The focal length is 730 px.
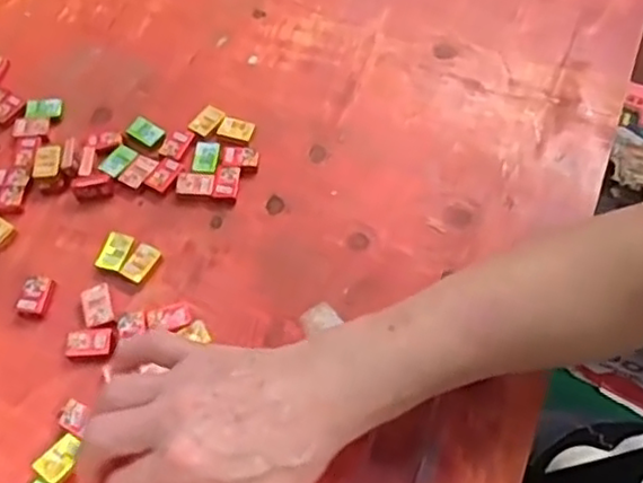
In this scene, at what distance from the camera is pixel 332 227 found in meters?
0.49

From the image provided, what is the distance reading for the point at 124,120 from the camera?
1.746 ft

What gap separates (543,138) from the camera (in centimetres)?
52.9

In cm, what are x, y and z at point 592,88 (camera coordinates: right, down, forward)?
(20.7, -11.7, 54.7)

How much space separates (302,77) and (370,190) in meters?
0.12

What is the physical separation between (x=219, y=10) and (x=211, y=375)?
13.49 inches

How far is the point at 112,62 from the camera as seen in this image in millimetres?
559

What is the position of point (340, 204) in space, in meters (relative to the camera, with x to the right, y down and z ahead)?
(0.013, -0.026, 0.497)

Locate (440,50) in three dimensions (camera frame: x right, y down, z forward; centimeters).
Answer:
(9.6, -15.4, 57.1)

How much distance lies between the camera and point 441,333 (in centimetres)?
36.7

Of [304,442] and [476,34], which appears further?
[476,34]

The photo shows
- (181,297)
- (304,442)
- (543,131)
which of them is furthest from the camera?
(543,131)

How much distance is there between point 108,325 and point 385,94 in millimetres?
262

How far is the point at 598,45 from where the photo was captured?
0.57m

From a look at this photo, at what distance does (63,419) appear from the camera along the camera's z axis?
16.48 inches

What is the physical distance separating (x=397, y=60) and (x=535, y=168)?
0.14 m

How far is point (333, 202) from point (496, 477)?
19.8cm

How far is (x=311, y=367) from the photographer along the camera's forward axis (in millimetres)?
366

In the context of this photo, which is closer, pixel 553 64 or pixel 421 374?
pixel 421 374

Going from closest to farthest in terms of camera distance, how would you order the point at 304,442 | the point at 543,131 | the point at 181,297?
the point at 304,442
the point at 181,297
the point at 543,131

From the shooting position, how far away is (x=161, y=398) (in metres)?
0.36

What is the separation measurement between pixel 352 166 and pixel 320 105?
0.195ft

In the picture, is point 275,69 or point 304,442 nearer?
point 304,442
